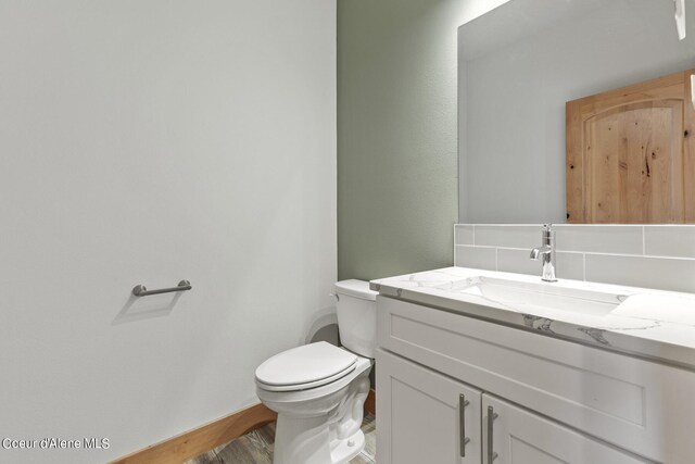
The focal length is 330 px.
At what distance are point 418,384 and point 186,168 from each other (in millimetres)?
1286

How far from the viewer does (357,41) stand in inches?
74.1

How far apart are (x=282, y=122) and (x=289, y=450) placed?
1.54 m

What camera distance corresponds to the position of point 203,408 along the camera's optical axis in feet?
5.00

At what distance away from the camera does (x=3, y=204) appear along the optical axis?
111 cm

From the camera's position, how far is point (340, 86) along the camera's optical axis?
201cm

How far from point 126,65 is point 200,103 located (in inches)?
11.6

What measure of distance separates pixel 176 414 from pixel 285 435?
1.69 feet

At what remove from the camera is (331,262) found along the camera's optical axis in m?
2.02

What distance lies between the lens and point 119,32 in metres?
1.31

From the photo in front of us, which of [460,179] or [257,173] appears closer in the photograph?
[460,179]

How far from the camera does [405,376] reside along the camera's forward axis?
3.13ft

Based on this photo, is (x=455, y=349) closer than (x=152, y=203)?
Yes

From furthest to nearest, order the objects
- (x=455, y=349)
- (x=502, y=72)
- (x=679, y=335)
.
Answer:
(x=502, y=72) > (x=455, y=349) > (x=679, y=335)

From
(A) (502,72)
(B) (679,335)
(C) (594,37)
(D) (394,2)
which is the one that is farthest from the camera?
(D) (394,2)

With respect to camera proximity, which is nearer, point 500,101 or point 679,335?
point 679,335

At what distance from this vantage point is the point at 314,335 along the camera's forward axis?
193cm

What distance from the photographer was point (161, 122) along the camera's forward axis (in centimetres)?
140

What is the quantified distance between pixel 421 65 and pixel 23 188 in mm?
1654

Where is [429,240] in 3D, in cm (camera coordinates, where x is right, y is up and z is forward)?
(38, -4, 152)

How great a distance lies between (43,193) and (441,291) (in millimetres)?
1399

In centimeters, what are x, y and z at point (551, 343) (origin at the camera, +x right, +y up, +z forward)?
(41, -22, 65)

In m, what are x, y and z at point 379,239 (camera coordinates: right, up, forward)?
(0.17, -0.04, 1.76)
